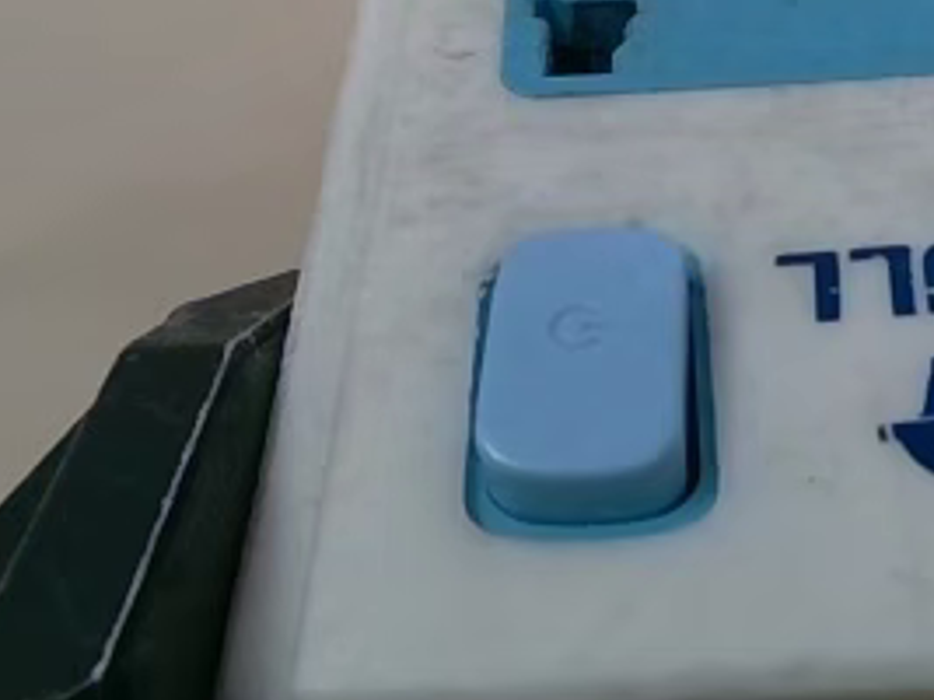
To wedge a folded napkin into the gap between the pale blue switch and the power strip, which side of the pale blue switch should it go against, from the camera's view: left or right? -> right
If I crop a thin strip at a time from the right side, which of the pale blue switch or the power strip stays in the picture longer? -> the pale blue switch
